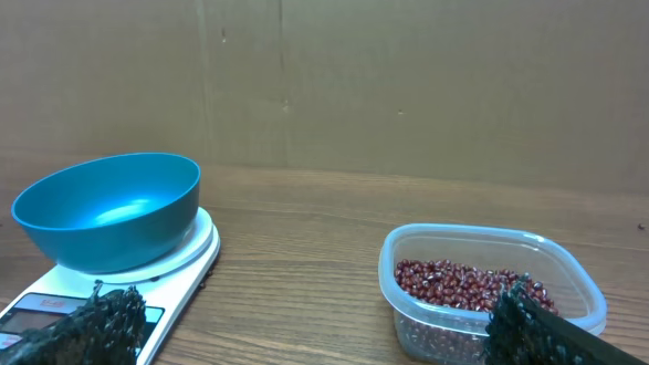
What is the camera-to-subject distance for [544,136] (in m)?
0.55

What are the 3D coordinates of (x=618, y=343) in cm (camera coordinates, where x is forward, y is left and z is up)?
(31.1, -25.3, -13.8)

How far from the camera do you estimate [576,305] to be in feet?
0.91

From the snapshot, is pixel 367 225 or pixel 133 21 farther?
pixel 133 21

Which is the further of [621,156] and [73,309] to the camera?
[621,156]

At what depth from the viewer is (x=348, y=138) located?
609mm

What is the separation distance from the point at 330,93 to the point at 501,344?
1.729ft

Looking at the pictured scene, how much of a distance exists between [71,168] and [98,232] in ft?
0.49

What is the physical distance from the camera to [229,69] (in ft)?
1.96

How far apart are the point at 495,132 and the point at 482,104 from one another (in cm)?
5.0

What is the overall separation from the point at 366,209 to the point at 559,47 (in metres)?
0.35

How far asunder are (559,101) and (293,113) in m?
0.41

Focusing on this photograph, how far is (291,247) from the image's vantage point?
43.5 centimetres

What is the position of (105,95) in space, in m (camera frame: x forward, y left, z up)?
(0.660, 0.410, 0.163)

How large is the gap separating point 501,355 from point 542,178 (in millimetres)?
575

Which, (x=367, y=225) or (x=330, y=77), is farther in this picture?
(x=330, y=77)

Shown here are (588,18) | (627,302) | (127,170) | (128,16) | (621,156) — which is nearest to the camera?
(627,302)

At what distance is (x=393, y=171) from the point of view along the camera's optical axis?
0.62m

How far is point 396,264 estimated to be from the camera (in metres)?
0.33

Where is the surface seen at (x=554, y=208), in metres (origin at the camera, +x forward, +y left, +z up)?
(0.520, -0.332, -0.037)

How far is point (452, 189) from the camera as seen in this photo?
57.5cm

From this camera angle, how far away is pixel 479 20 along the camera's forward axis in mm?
501

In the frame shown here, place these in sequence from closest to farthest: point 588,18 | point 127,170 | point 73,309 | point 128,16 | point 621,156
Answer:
point 73,309
point 127,170
point 588,18
point 621,156
point 128,16
